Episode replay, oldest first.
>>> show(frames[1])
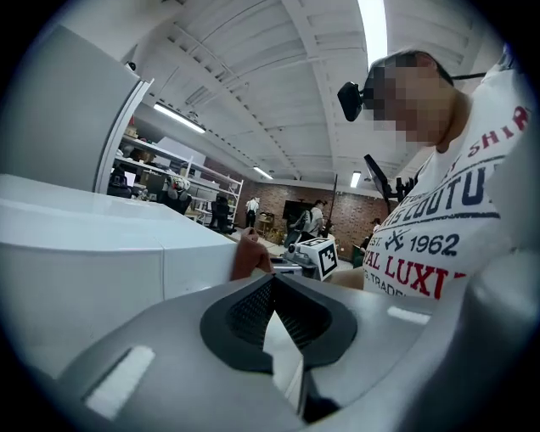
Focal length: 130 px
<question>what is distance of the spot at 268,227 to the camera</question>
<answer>The range from the camera to the spot at 268,227 is 5.28 m.</answer>
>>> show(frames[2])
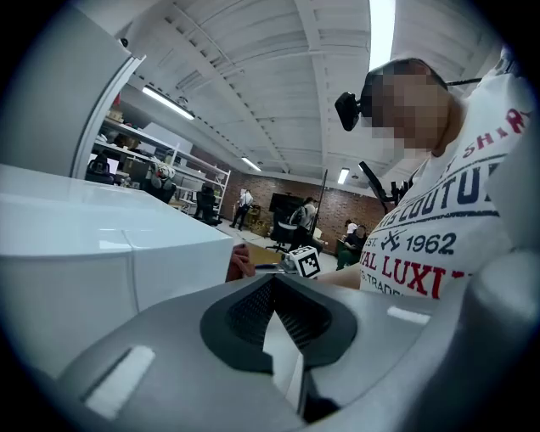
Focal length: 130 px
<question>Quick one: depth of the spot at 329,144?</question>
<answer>The estimated depth of the spot at 329,144 from the camera is 2.75 m.</answer>
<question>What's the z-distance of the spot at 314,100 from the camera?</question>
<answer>The range from the camera to the spot at 314,100 is 1.61 m.</answer>
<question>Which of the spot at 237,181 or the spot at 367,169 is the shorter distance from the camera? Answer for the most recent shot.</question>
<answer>The nearer to the camera, of the spot at 237,181 and the spot at 367,169, is the spot at 367,169.</answer>
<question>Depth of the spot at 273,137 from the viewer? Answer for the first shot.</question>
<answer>The distance from the camera to the spot at 273,137 is 2.99 m.</answer>
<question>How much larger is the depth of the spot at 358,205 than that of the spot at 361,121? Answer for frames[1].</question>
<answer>The distance from the camera to the spot at 358,205 exceeds that to the spot at 361,121 by 2.54 m.</answer>
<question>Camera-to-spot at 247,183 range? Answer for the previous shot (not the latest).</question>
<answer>The camera depth at the spot at 247,183 is 5.73 m.</answer>
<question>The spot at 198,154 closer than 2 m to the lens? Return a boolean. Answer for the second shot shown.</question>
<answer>False</answer>
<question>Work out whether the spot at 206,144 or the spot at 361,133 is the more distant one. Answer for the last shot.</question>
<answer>Looking at the spot at 206,144 and the spot at 361,133, the one further back is the spot at 206,144.</answer>
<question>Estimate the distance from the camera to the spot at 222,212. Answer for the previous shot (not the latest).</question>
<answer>The camera is separated from the spot at 222,212 by 2.72 m.</answer>
